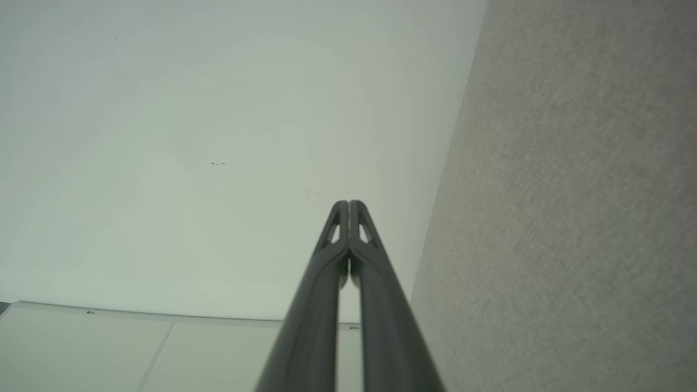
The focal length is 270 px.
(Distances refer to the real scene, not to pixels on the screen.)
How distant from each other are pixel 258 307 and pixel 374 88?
94.3 centimetres

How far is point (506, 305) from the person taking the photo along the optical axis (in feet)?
0.774

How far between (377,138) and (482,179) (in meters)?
0.351

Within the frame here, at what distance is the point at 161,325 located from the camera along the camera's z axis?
1.025 meters

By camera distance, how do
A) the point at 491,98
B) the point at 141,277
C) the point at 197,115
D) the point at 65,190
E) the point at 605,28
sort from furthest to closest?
the point at 141,277, the point at 65,190, the point at 197,115, the point at 491,98, the point at 605,28

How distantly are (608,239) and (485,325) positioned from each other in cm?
17.0

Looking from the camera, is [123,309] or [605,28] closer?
[605,28]

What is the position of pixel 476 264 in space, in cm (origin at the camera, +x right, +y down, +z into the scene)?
(14.4, 8.1, 29.3)

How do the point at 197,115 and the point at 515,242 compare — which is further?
the point at 197,115

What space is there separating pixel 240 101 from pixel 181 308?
0.969 metres

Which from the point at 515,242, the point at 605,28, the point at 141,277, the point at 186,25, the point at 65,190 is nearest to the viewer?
the point at 605,28

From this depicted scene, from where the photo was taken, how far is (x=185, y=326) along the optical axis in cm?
102.7

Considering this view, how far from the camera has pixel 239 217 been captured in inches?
30.40

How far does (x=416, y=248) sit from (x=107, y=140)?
883mm

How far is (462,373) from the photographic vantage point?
1.051 ft

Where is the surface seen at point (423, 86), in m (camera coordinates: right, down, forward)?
(0.155, -0.213, 0.536)

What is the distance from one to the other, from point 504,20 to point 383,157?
40.2 cm

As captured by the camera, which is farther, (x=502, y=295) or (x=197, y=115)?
(x=197, y=115)

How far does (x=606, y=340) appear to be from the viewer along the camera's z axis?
14.2 cm

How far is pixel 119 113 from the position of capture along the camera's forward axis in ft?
1.956

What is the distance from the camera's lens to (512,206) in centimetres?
23.1

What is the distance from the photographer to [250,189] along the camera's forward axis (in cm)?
71.0

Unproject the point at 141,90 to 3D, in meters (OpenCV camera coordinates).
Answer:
(-0.449, -0.222, 0.563)
